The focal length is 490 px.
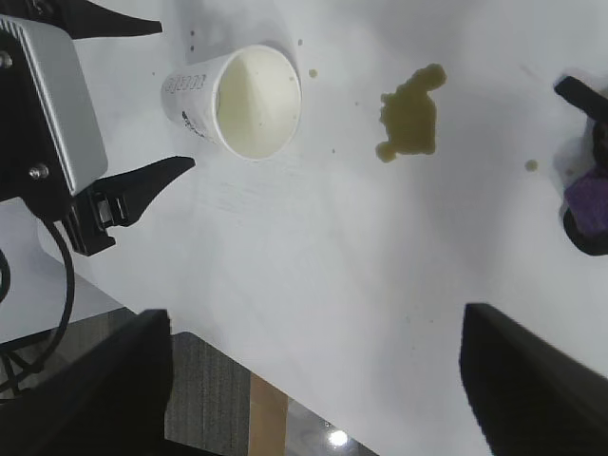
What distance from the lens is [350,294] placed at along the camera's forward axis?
1.275 feet

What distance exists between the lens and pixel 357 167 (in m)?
0.375

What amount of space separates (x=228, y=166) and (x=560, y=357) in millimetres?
404

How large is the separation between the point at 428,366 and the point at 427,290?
0.055 metres

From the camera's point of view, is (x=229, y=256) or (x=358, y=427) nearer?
(x=358, y=427)

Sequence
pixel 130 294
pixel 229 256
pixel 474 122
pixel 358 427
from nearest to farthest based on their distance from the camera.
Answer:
pixel 474 122 → pixel 358 427 → pixel 229 256 → pixel 130 294

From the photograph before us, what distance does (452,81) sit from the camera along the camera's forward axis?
12.49 inches

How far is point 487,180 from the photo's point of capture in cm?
31.0

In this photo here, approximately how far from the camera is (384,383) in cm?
37.4

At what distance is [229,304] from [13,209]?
52.6 centimetres

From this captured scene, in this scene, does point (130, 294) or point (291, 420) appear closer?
point (291, 420)

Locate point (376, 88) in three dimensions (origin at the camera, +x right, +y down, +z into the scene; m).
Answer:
(0.051, -0.094, 0.357)

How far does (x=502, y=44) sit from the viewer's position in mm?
294

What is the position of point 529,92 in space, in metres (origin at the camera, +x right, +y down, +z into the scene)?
(0.130, -0.073, 0.286)

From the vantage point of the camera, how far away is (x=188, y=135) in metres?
0.505

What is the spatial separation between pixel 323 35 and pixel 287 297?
8.73 inches

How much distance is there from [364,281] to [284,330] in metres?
0.100

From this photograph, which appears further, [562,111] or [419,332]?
[419,332]

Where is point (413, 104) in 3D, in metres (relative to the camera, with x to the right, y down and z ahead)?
(0.074, -0.078, 0.338)

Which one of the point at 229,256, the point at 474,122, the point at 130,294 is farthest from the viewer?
the point at 130,294

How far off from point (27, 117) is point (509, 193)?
265 millimetres

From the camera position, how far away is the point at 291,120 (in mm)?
412

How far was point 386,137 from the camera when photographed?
0.356 m
